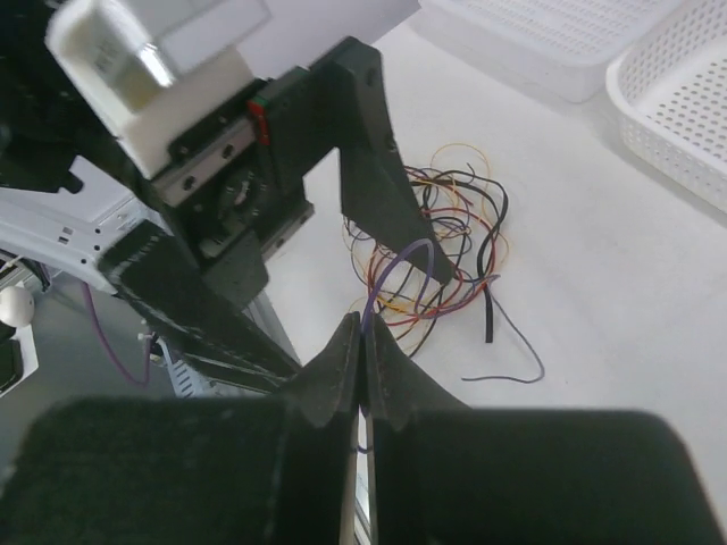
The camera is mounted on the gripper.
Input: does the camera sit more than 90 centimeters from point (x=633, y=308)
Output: no
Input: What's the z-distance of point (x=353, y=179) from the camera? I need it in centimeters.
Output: It's roughly 23.2 centimeters from the lens.
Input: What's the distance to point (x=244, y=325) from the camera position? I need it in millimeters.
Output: It's about 175 millimeters away.
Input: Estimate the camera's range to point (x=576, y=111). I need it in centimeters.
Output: Looks like 54.2 centimeters.
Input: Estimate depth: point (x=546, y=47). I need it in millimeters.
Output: Looks like 467 millimeters.
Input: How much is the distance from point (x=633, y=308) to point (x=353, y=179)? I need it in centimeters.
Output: Somewhere around 34.5 centimeters.
